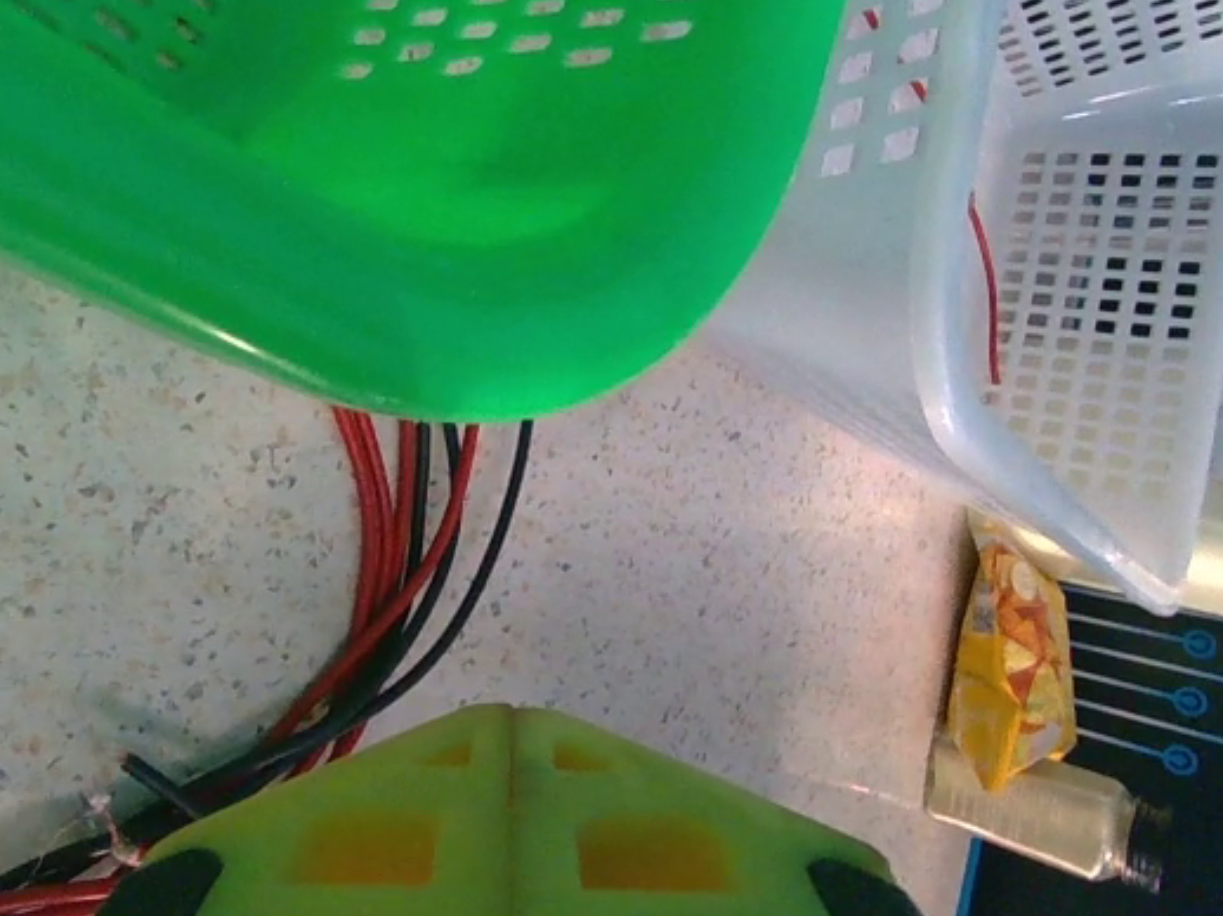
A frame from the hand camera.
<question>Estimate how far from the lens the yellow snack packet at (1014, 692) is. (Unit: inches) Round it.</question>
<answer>18 inches</answer>
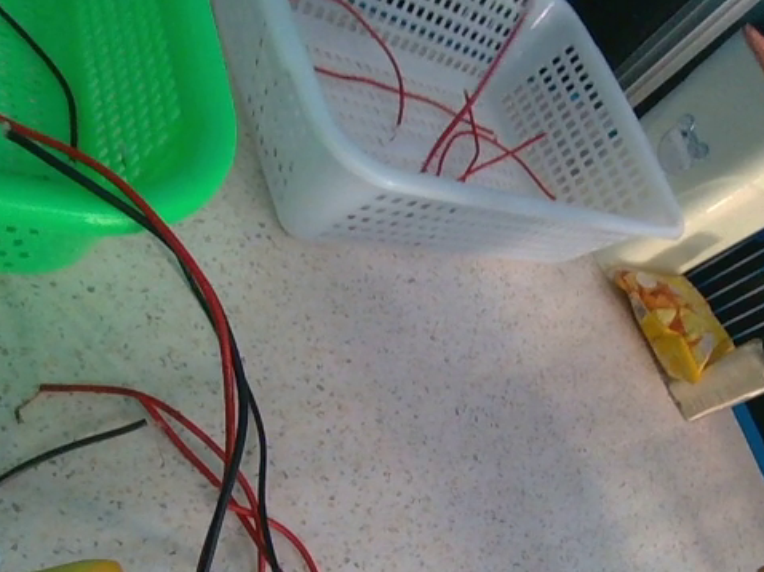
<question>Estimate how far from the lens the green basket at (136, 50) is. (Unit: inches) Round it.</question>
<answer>11 inches</answer>
